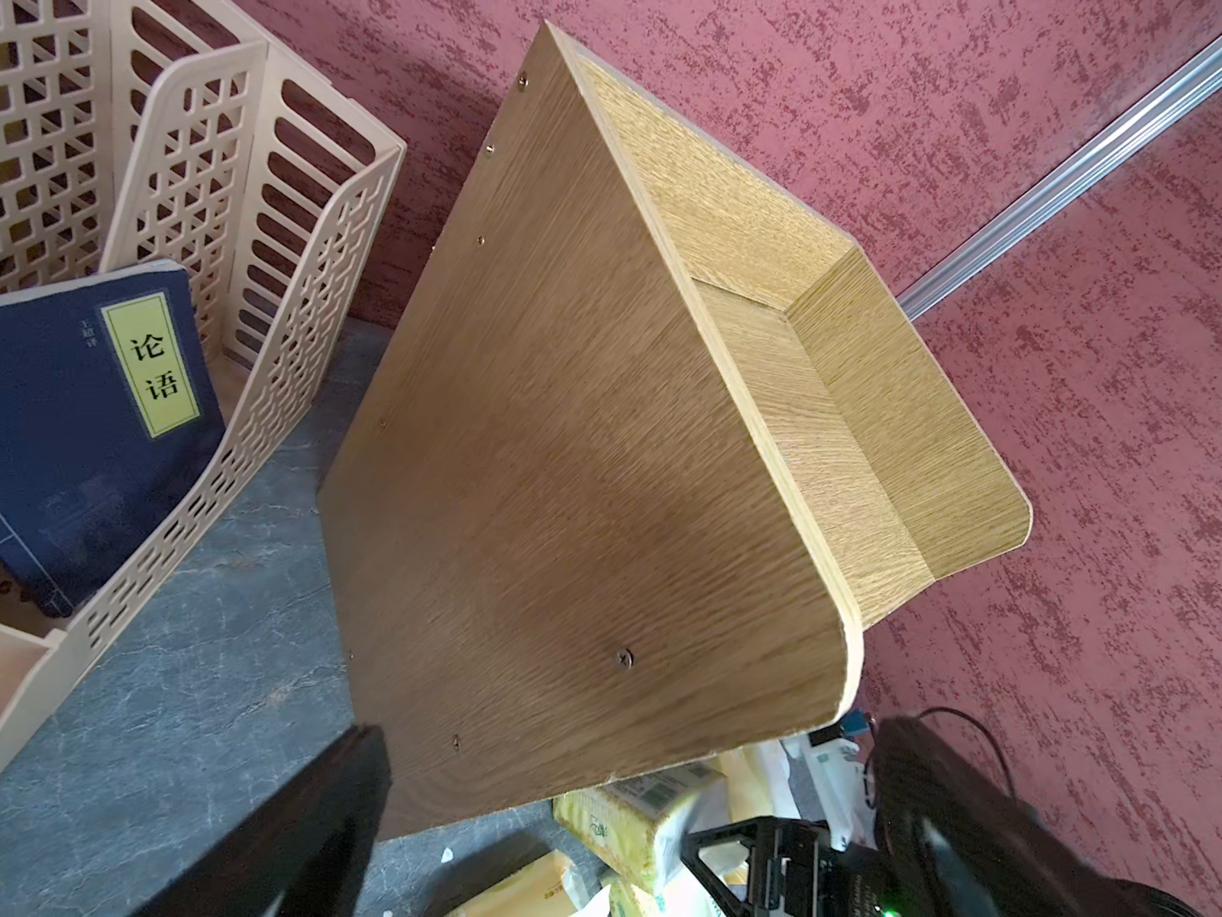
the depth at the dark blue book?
28.2 centimetres.

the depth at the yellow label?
31.4 centimetres.

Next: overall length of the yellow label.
8.6 centimetres.

